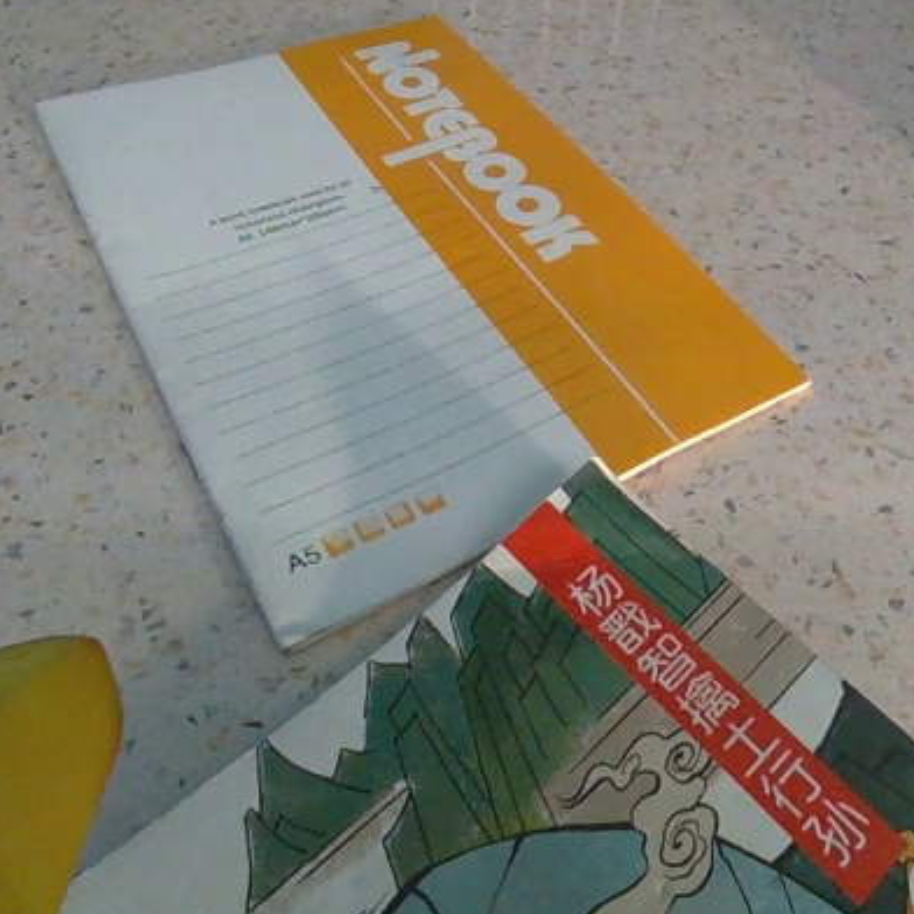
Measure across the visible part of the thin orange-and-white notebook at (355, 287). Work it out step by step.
Actual span ≈ 13.9 cm
Edge pixels: (156, 382), (602, 170)
Span in the image = √((602 − 156)² + (382 − 170)²) = 494 px
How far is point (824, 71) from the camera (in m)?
0.333
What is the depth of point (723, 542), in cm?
19.7
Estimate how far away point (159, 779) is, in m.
0.155
